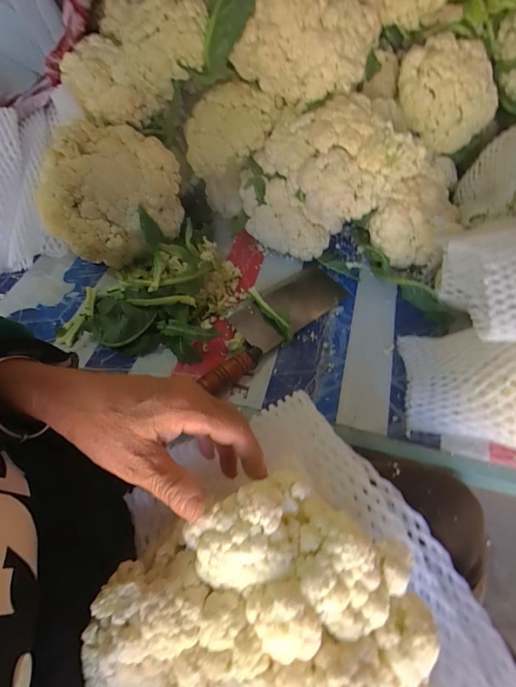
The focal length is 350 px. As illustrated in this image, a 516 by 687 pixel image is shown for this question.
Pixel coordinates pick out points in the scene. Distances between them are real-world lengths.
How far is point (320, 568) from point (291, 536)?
0.02 meters

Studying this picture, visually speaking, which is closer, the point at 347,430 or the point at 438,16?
the point at 347,430

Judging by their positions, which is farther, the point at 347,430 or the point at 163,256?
the point at 163,256

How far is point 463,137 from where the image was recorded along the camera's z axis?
557mm

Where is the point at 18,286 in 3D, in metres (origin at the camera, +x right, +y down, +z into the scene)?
(-0.369, -0.088, 0.535)

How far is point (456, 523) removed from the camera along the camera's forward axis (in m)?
0.29

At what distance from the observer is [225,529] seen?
0.19 m

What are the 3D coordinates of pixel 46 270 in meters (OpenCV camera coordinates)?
(-0.331, -0.114, 0.545)

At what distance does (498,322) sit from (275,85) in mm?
419

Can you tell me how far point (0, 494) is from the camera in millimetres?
189

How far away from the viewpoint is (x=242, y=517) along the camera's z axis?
19.3cm

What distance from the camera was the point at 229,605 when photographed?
181 millimetres

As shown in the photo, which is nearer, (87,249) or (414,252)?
(87,249)

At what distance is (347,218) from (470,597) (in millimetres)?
429

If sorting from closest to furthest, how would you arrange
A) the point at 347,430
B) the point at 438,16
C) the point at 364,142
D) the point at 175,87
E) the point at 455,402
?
the point at 455,402 < the point at 347,430 < the point at 364,142 < the point at 175,87 < the point at 438,16

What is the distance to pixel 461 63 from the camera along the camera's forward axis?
0.52m

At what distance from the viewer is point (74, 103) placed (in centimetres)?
51.5

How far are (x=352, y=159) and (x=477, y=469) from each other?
0.41 m

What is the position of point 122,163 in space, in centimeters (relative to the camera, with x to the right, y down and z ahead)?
(-18.6, -24.6, 47.5)

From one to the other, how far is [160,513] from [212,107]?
51.0cm

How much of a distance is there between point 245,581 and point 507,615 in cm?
75.2

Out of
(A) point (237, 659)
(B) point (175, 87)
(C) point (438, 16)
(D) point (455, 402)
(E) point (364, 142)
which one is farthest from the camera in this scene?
(C) point (438, 16)

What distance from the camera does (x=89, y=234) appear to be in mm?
477
